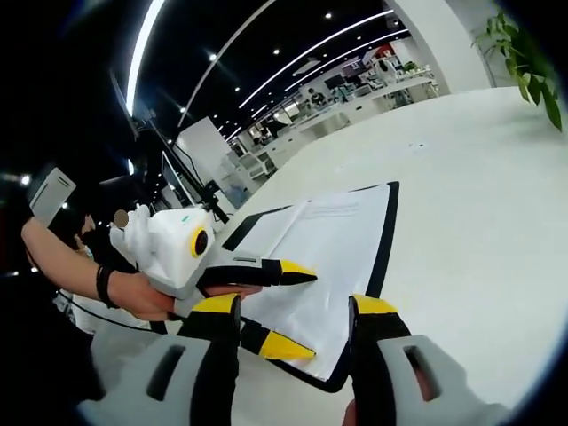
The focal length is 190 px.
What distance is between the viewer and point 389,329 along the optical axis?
6.6 centimetres

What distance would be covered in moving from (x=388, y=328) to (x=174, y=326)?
0.466 meters

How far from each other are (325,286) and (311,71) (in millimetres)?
6629

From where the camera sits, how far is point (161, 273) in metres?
0.120

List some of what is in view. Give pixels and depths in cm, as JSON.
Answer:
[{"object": "page", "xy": [328, 240], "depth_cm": 26.9}]

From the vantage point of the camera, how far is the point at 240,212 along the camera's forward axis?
74.0 cm

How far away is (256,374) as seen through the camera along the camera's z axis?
0.153 metres

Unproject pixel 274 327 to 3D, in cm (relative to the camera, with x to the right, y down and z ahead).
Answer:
(-1.9, 12.6, 18.9)

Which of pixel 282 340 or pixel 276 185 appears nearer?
pixel 282 340

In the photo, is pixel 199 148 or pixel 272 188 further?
pixel 199 148

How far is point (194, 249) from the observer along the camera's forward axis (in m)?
0.134

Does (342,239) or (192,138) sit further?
(192,138)

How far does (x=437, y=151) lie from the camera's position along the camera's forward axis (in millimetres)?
276

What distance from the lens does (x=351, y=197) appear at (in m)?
0.325

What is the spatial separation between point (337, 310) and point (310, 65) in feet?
21.566

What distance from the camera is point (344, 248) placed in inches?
9.31

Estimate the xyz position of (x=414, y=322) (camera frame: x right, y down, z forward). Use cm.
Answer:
(10.5, 9.0, 11.6)

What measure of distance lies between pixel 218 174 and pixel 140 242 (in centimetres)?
453.9
